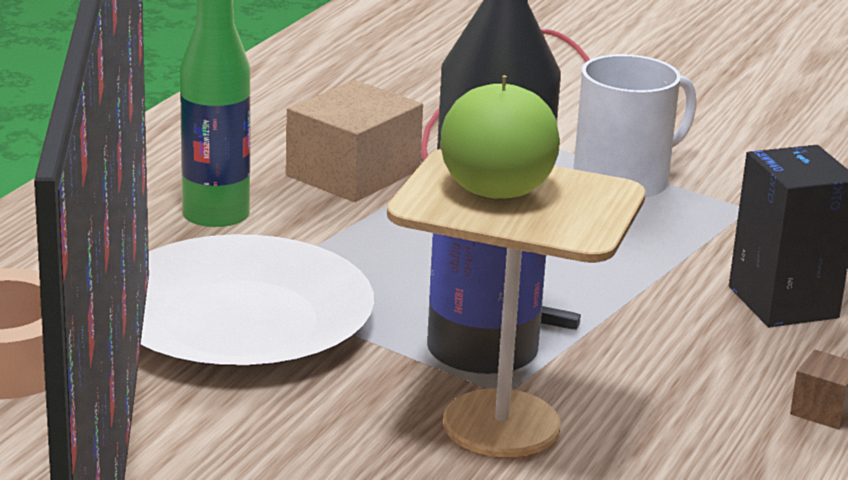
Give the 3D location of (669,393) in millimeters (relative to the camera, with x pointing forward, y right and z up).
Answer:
(1443, 186, -117)

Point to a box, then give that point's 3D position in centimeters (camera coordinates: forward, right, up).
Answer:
[353, 140], at (168.6, -6.3, 8.8)

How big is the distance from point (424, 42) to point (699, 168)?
1.310ft

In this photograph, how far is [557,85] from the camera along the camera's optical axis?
4.517 ft

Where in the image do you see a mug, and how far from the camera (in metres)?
[631,119], 1.707 metres

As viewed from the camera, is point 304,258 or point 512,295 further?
point 304,258

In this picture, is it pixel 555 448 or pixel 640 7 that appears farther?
pixel 640 7

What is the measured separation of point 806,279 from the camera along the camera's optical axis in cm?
152.9

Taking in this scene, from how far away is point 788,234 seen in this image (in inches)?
59.16

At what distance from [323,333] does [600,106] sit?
38.4 centimetres

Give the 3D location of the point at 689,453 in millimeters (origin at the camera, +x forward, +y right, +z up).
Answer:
(1370, 191, -154)

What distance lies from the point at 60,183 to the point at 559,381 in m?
0.75

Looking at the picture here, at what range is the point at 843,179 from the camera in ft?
4.93

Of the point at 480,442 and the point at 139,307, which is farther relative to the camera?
the point at 480,442

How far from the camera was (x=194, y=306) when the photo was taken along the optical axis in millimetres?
1521

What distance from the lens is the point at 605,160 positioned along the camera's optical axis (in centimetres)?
173.1

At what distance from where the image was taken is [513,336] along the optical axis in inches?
53.22

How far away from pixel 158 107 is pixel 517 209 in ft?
2.25

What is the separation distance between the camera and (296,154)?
68.38 inches
